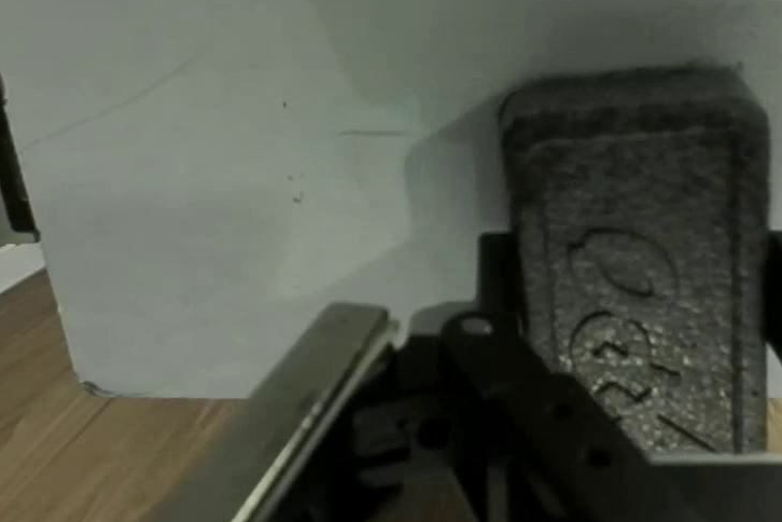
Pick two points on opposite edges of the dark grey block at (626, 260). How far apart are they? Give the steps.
Physical span ~ 4.8 cm
Opposite edges: (518, 260), (764, 260)
Span in the image = 764 - 518 = 246 px
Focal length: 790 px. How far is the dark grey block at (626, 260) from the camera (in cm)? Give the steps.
Distance from the camera = focal length * physical span / span in the image = 790 * 4.8 / 246 = 15.4 cm
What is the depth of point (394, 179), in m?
0.18
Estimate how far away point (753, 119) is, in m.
0.15
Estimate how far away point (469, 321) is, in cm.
12.3
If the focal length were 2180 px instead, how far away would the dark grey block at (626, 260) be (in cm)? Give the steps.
Distance from the camera = focal length * physical span / span in the image = 2180 * 4.8 / 246 = 42.5 cm
